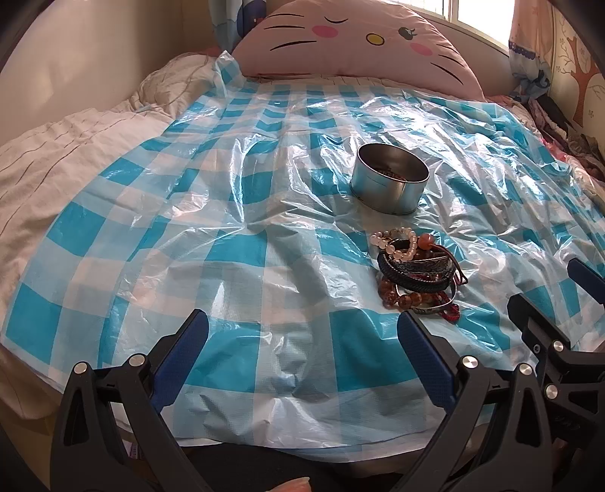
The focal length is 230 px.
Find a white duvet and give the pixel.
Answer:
(56, 159)

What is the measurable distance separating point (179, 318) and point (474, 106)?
0.997 meters

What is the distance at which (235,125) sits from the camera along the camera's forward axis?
0.438 meters

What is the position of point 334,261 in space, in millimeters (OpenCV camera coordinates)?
(28, 12, 195)

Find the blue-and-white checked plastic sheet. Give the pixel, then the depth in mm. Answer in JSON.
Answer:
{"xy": [227, 242], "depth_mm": 227}

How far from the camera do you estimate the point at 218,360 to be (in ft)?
0.455

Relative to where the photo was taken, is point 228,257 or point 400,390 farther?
point 228,257

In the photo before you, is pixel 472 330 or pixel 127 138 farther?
pixel 127 138

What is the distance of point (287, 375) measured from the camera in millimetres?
138

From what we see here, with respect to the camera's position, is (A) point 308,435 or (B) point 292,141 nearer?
(A) point 308,435

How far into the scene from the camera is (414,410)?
0.112 m

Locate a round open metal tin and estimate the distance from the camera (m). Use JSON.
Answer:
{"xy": [386, 193], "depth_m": 0.252}

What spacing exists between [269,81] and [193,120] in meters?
0.486

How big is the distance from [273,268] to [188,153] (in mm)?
270

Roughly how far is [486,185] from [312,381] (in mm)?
384

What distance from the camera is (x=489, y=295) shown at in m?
0.171

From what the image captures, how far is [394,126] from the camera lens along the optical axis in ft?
1.442

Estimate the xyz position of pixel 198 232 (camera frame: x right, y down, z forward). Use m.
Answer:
(-0.109, -0.015, 0.232)

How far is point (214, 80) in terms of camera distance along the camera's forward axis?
0.529m

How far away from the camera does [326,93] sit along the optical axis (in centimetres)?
65.7
